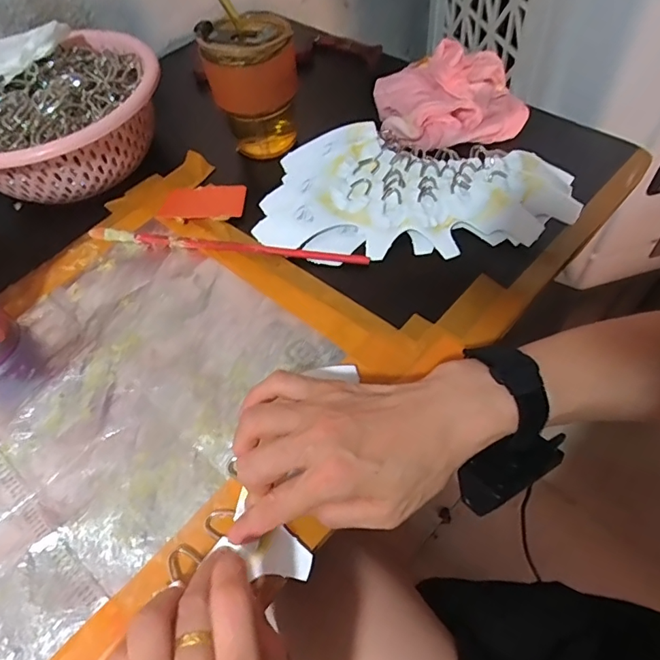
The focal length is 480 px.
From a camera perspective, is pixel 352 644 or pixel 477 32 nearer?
pixel 352 644

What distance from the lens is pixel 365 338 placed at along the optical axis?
369mm

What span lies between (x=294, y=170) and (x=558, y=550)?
2.656 ft

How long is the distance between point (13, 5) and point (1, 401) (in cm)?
42.7

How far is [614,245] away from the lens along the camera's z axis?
28.17 inches

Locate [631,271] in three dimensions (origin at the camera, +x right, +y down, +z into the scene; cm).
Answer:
(49.9, -9.6, 80.1)

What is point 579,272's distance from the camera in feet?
2.511

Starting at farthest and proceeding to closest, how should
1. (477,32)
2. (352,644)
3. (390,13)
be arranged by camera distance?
(390,13) > (477,32) > (352,644)

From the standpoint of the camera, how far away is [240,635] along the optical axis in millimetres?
217

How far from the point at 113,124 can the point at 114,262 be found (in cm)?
13.1

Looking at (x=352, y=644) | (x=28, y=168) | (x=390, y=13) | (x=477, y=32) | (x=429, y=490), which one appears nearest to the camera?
(x=429, y=490)

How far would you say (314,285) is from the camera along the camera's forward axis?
40.8 cm

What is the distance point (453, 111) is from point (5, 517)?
49.0 cm

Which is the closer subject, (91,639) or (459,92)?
(91,639)

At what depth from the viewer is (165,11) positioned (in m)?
0.620

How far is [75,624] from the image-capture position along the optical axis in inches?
10.79

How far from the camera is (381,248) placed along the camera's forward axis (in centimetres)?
41.3

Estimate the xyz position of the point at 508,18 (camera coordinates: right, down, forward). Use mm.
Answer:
(212, -369, 572)

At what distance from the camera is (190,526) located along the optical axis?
303 millimetres

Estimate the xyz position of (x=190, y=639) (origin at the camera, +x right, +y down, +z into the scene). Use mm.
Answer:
(-64, 143, 223)

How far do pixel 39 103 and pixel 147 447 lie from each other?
0.340m

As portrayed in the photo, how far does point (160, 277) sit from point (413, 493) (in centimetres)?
27.7

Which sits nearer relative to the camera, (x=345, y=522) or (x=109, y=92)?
(x=345, y=522)
